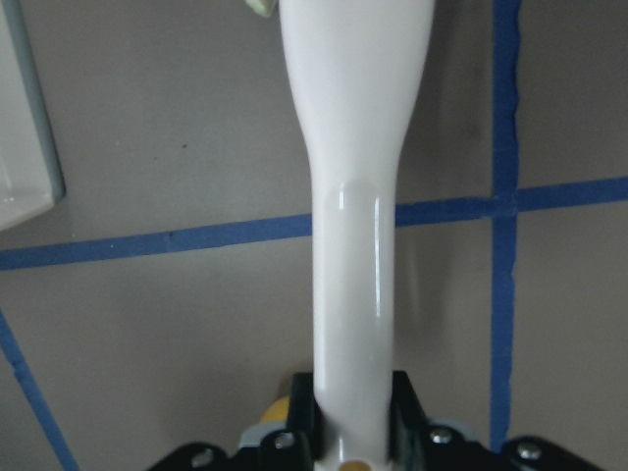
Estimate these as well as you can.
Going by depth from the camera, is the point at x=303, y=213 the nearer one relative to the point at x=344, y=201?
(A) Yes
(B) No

B

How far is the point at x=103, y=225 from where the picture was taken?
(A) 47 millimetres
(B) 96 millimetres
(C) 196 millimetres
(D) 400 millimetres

C

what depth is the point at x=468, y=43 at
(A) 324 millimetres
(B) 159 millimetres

B

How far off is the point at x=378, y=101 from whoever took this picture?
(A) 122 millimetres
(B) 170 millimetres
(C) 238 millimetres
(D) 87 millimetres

A

